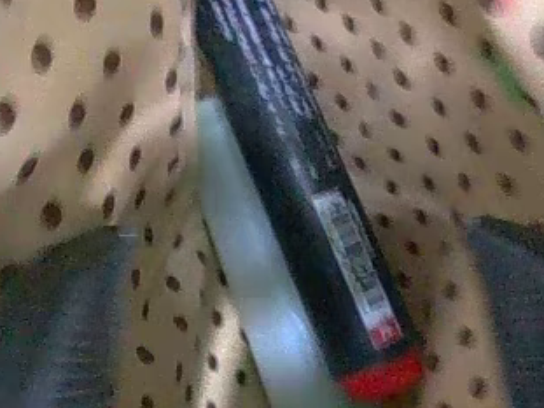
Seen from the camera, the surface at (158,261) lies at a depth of 5.1 in.
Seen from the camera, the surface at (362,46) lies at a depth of 5.3 in.
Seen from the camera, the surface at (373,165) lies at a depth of 5.5 in.
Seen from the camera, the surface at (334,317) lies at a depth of 5.2 in.
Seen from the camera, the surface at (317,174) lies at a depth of 5.4 in.
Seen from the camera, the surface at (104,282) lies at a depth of 3.1 in.
